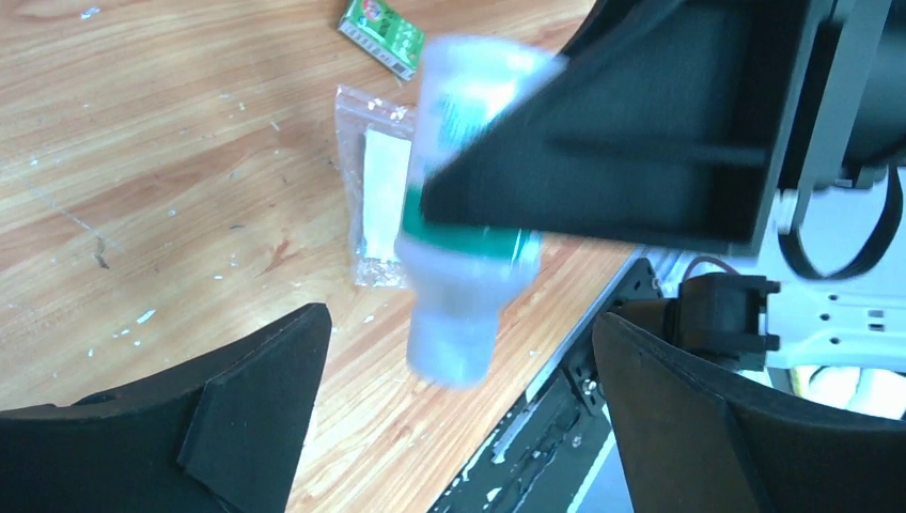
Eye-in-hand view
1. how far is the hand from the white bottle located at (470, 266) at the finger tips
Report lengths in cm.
Something like 3.3 centimetres.
